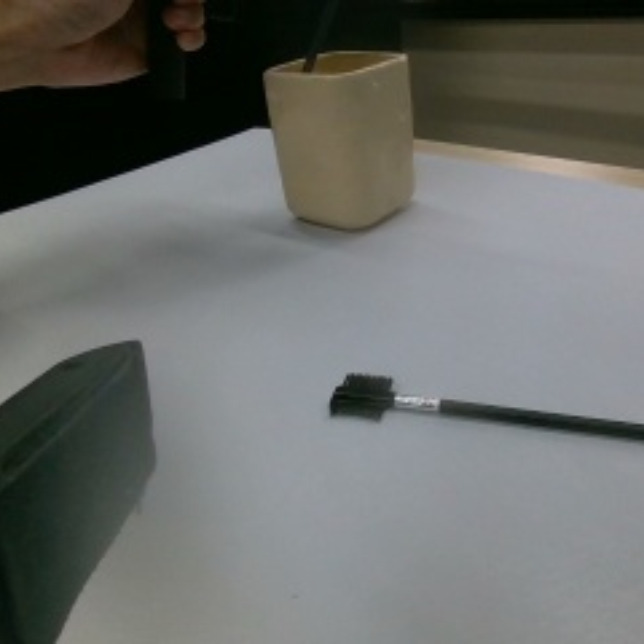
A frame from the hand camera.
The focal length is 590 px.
What distance is the cup from the camera at?
[A] 174 cm
[B] 37 cm
[C] 81 cm
[B]
Would you mind estimating how wide the cup is?
[A] 6 cm
[B] 10 cm
[B]
